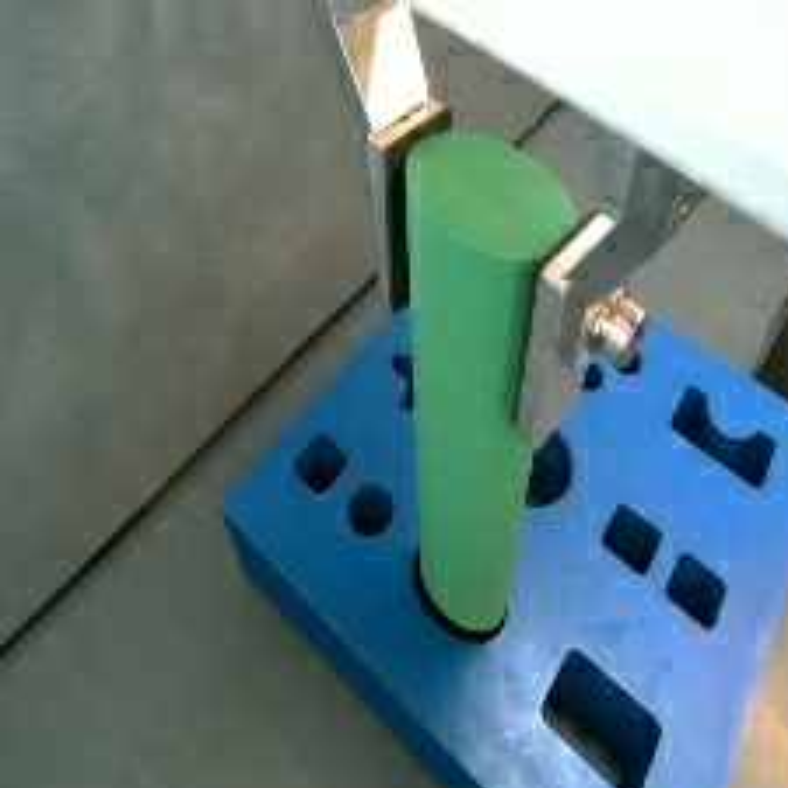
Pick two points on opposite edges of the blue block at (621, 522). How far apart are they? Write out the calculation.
Real size: about 24.1 cm
Endpoints: (406, 747), (755, 383)
Size in the image = sqrt((755 - 406)^2 + (747 - 383)^2) = 504 px
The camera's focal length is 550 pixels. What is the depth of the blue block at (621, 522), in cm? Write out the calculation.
Distance from the camera = focal length * real size / size in the image = 550 * 24.1 / 504 = 26.3 cm
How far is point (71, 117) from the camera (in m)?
0.286
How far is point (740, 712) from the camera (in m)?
0.224
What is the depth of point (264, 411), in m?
0.353
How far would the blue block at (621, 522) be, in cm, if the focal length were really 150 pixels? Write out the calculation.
Distance from the camera = focal length * real size / size in the image = 150 * 24.1 / 504 = 7.2 cm
